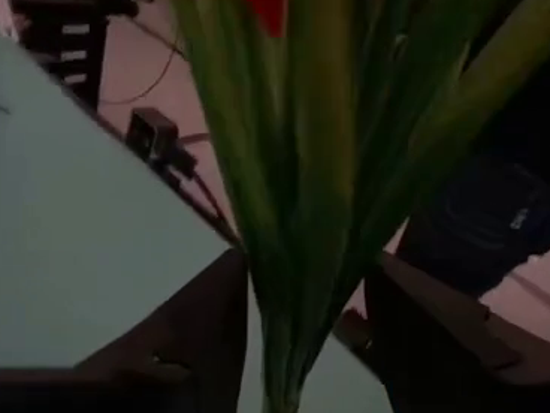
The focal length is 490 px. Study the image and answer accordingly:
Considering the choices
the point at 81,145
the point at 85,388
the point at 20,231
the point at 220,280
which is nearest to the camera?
the point at 85,388

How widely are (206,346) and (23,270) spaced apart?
0.321 metres

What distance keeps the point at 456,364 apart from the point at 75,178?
42.5 centimetres

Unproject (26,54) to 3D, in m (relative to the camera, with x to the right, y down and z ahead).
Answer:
(-0.321, -0.196, 0.610)

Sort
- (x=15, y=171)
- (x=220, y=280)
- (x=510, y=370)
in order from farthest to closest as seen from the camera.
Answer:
1. (x=15, y=171)
2. (x=220, y=280)
3. (x=510, y=370)

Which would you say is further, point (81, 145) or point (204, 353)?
point (81, 145)

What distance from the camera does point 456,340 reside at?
0.221 feet

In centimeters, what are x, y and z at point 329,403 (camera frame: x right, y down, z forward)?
(3.6, 13.0, 32.5)

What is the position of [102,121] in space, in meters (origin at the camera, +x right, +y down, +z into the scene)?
(-0.192, -0.094, 0.532)

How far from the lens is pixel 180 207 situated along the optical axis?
0.446 meters

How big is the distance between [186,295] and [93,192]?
0.377 meters

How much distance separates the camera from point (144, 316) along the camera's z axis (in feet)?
1.108

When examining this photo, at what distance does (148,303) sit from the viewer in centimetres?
34.7

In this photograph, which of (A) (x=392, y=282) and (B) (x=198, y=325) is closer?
(B) (x=198, y=325)

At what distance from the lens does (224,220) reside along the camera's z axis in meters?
0.454

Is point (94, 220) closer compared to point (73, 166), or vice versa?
point (94, 220)

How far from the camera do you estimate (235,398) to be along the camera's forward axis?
0.300 ft

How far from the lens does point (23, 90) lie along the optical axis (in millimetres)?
535

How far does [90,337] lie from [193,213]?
0.162 metres

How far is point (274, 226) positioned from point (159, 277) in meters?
0.302

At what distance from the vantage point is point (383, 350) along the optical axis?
0.315ft

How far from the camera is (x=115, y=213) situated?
41.4 centimetres
